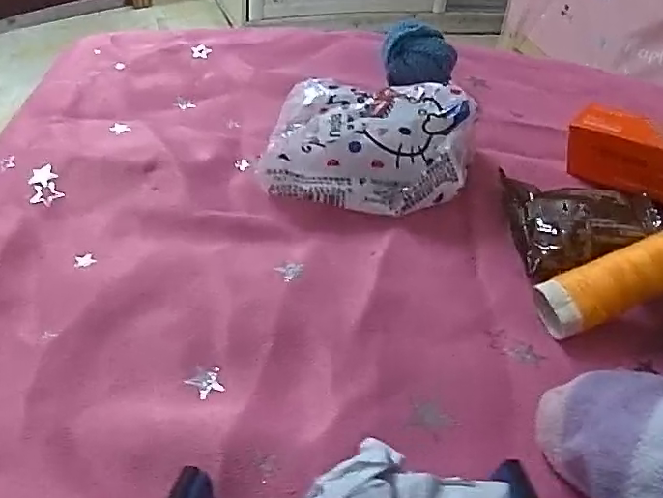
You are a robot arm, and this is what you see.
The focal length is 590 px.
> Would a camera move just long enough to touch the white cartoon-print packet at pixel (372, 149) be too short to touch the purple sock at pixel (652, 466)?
no
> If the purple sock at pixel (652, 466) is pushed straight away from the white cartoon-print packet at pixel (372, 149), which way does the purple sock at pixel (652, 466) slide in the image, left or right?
right
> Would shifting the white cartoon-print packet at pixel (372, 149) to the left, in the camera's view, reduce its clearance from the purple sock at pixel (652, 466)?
no
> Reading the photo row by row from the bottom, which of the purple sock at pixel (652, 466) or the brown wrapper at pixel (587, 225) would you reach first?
the purple sock
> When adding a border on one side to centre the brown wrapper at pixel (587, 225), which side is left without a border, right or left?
left
